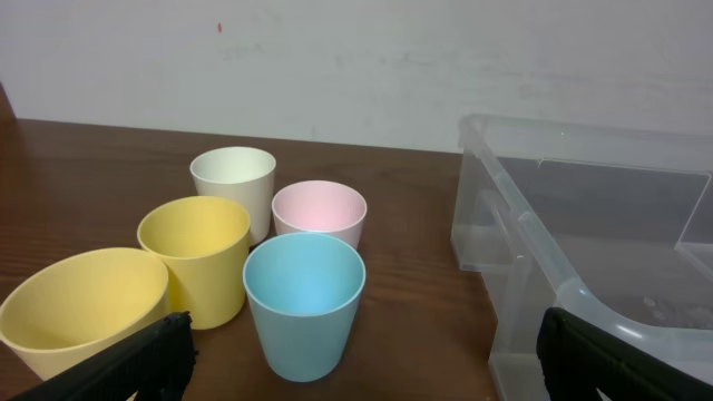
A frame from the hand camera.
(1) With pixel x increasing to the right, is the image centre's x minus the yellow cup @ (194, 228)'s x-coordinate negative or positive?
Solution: Positive.
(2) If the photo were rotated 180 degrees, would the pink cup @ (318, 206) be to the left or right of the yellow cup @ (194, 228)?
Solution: Left.
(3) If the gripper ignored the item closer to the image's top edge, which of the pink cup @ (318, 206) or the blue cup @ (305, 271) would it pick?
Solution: The blue cup.
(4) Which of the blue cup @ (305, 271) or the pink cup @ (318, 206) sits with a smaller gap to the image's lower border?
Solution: The blue cup.
